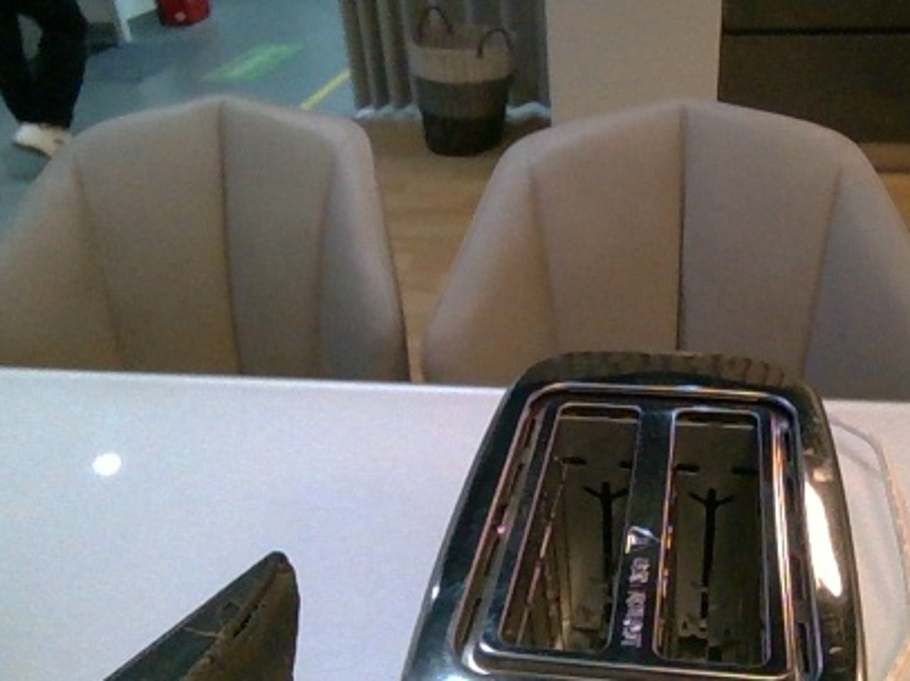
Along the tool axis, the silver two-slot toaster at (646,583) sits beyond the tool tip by 7 in.
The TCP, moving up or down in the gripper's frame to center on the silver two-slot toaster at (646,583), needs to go 6 in down.
